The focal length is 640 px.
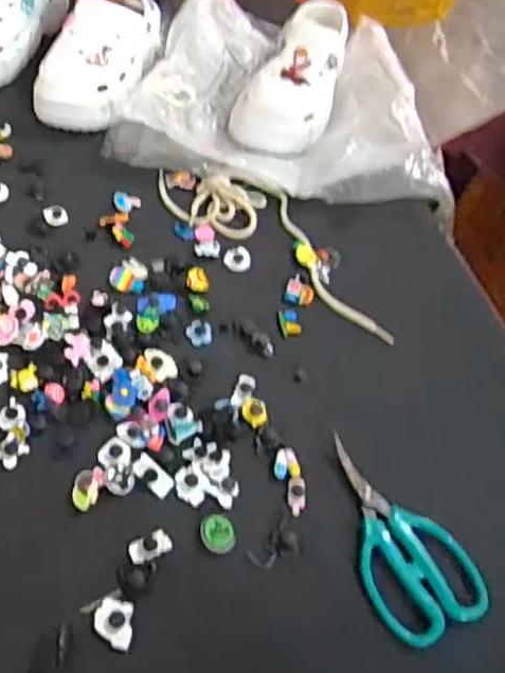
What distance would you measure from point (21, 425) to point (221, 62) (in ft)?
1.709

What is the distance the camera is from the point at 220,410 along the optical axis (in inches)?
22.80

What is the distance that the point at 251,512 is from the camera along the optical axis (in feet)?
1.775

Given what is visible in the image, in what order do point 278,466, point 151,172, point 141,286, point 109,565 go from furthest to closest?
point 151,172, point 141,286, point 278,466, point 109,565

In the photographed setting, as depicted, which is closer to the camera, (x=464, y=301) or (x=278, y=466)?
(x=278, y=466)

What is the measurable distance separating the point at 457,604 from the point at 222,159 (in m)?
0.467

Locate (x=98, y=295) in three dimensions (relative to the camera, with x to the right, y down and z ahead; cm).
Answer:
(-15.0, -4.0, 61.4)

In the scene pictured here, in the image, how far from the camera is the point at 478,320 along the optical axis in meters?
0.718

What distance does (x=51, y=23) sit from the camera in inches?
32.49

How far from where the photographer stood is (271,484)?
0.560m

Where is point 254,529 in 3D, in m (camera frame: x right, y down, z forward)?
(-0.003, 0.145, 0.536)

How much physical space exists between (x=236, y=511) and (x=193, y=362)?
13.6 cm

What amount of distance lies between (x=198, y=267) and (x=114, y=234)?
9.7 centimetres

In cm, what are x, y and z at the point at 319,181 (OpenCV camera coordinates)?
(7.4, -17.9, 74.7)

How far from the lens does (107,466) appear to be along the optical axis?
0.531 metres

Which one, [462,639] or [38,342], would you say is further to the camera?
[462,639]

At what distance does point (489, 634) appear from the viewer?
0.807 m

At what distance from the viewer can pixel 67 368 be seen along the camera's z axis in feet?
1.883

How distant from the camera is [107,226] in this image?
0.671 metres

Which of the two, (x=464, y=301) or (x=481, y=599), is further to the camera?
(x=464, y=301)

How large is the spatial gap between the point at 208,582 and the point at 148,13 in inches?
26.40

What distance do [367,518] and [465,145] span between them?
151.2 centimetres

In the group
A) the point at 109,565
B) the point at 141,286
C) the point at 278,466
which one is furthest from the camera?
the point at 141,286
